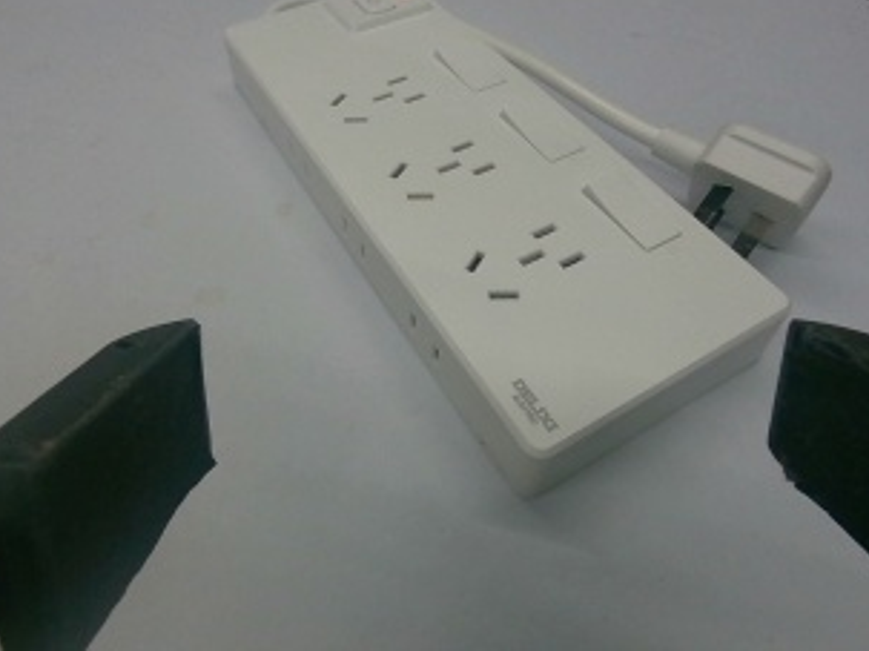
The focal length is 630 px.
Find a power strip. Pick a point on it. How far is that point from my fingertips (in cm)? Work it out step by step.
Where the fingertips would meet: pixel (478, 342), depth ~ 11.2 cm
Power strip: pixel (580, 308), depth ~ 16.1 cm
Forward = object depth - fingertip depth = 16.1 - 11.2 = 4.9 cm
Right of the fingertips ~ 3.0 cm
Down from the fingertips ~ -0.6 cm
Total distance = sqrt(forward**2 + right**2 + down**2) = sqrt(4.9**2 + 3.0**2 + (-0.6)**2) = 5.8 cm
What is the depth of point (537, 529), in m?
0.151
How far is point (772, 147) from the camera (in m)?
0.185
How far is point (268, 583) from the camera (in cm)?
14.4
